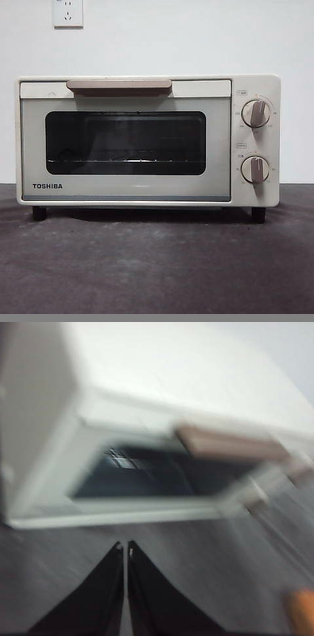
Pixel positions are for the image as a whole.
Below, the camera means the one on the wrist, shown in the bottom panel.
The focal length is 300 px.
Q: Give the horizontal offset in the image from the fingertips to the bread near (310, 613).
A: 26.3 centimetres to the right.
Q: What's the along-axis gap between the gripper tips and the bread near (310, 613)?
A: 22.6 centimetres.
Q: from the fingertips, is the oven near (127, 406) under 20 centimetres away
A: Yes.
